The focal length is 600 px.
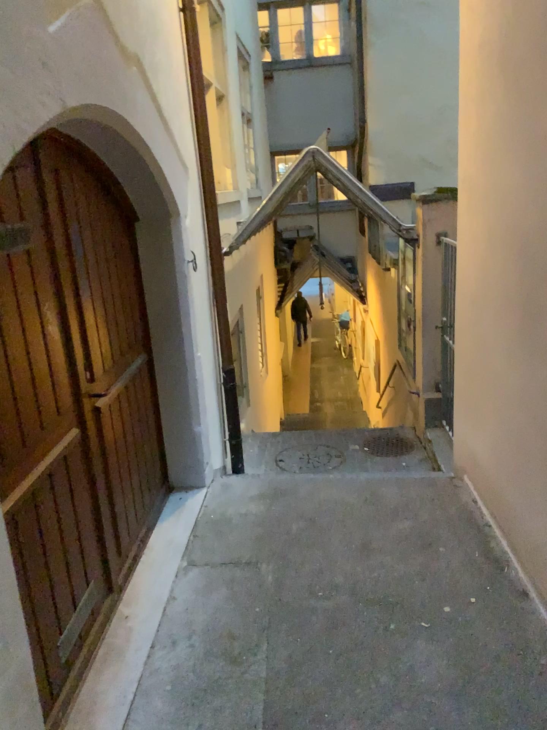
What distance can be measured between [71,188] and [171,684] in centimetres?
207

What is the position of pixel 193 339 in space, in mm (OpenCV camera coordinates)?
(-516, -116, 3967)

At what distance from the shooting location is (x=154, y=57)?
10.1 ft

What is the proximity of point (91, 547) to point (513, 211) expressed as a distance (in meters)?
2.39

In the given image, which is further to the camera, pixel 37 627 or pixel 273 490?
pixel 273 490

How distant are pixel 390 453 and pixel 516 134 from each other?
2568 mm

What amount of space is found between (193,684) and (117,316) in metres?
1.74

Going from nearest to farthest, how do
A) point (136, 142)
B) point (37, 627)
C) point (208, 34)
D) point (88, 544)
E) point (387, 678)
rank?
point (37, 627) → point (387, 678) → point (88, 544) → point (136, 142) → point (208, 34)

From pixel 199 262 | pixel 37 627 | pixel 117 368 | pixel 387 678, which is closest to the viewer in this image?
pixel 37 627

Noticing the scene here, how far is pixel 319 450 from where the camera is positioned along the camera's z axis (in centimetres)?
472

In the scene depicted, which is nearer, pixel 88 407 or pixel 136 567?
pixel 88 407

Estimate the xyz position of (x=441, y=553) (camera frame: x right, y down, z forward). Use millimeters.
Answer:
(882, 1021, 3145)

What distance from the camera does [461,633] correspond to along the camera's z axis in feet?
8.41

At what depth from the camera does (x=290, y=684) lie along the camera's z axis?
7.66ft

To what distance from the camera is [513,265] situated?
110 inches

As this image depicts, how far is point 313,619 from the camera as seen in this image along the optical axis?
8.81 feet

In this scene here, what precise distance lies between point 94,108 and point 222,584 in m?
2.20

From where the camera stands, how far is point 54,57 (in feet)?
5.75

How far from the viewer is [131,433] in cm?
328

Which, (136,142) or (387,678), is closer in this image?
(387,678)

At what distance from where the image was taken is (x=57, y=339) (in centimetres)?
233

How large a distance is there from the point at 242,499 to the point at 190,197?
204cm

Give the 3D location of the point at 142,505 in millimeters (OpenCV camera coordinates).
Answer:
(-751, 854, 3492)
